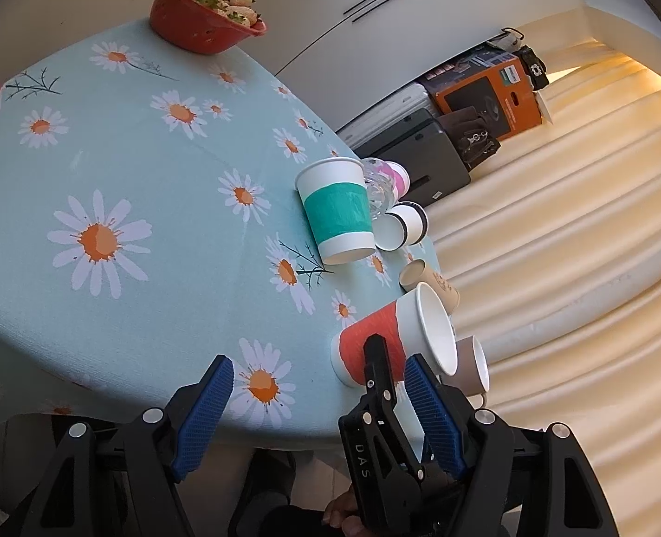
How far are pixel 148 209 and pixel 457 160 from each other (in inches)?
53.14

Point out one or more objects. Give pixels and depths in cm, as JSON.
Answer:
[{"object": "teal-banded cup", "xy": [338, 210], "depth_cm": 26.2}]

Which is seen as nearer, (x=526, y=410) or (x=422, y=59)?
(x=526, y=410)

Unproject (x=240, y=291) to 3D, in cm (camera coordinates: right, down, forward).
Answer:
(-6.2, 1.5, 19.2)

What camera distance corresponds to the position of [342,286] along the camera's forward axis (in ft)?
0.989

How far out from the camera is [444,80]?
1.179m

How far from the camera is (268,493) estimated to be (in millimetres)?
438

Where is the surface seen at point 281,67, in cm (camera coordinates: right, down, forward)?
(-25.4, -110.5, 127.1)

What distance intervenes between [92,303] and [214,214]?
0.377 feet

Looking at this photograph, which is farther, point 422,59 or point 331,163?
point 422,59

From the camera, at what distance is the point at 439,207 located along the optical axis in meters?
1.379

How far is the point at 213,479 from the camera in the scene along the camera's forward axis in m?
0.433

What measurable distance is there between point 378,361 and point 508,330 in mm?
921

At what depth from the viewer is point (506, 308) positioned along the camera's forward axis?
3.133 feet

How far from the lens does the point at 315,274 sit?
0.272 m

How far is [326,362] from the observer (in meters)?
0.231

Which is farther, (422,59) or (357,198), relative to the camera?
(422,59)

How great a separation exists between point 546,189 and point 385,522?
1388 millimetres
